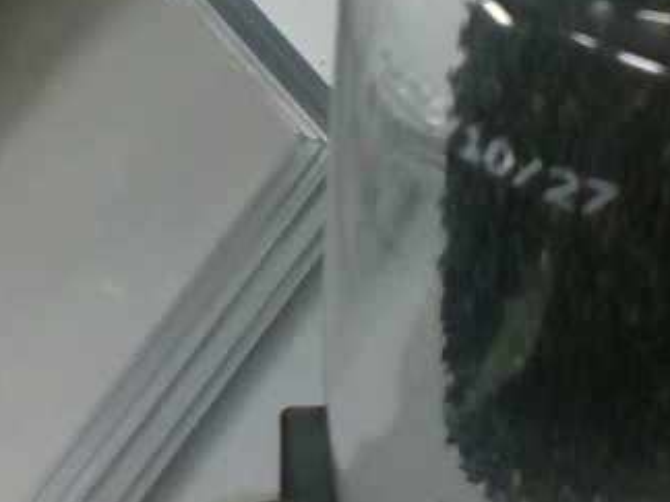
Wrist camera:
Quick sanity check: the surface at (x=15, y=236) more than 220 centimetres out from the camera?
no

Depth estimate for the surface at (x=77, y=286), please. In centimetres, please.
approx. 135.9 centimetres

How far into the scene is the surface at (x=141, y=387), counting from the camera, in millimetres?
approx. 1055 millimetres

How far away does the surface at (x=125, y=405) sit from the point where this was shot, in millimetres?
approx. 1057 millimetres

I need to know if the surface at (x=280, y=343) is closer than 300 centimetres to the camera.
yes

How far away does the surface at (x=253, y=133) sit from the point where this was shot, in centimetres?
approx. 134.4 centimetres

